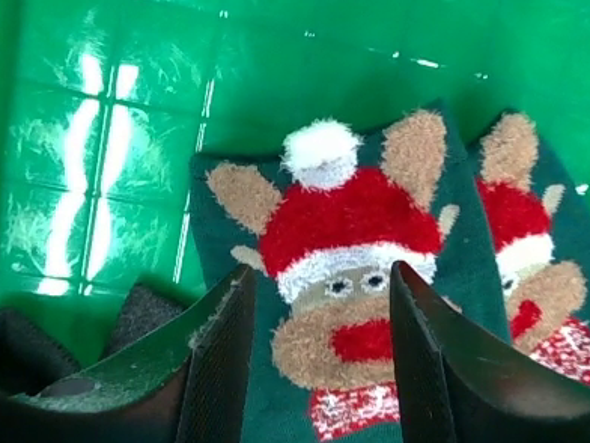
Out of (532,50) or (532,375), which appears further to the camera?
(532,50)

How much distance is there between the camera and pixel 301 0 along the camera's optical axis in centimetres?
16.2

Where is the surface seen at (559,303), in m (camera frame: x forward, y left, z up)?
(0.181, -0.082, -0.026)

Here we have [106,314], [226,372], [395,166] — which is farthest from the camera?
[106,314]

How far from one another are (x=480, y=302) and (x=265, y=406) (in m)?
0.070

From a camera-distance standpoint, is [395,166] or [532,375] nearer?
[532,375]

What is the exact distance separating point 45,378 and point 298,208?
8.2 cm

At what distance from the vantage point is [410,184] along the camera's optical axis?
15.9 cm

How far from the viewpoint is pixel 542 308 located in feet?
0.590

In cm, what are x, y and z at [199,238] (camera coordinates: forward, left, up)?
(17.0, 2.7, -0.5)

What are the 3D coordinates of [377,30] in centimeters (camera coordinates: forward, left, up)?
(16.5, -2.3, 5.4)

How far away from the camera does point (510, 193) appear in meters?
0.166

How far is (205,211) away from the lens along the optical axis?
16.8cm

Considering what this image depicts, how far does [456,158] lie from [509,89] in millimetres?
34

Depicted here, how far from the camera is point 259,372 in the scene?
17.3 cm

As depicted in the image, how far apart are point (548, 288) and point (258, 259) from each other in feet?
0.294

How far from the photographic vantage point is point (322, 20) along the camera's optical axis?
0.163 m

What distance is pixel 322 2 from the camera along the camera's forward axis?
162mm

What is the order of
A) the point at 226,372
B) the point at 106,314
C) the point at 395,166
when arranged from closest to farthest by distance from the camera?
the point at 226,372
the point at 395,166
the point at 106,314

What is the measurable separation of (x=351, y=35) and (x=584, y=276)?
103 mm

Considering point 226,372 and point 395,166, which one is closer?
point 226,372

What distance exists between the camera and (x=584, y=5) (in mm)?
169

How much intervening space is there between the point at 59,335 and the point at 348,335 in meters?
0.086
